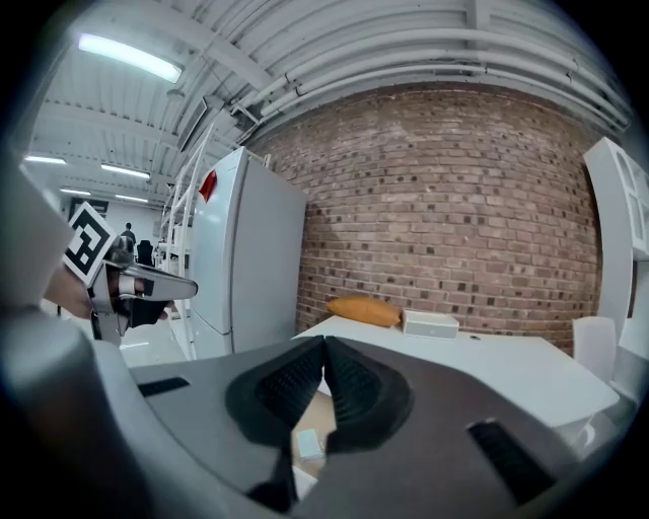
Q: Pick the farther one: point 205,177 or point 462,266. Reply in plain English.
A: I think point 205,177.
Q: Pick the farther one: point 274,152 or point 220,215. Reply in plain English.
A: I think point 274,152.
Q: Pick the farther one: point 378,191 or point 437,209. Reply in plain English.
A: I think point 378,191.
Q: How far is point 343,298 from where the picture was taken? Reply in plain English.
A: Depth: 81.2 cm.
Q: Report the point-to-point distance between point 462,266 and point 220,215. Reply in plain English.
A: My estimate is 120.7 cm.
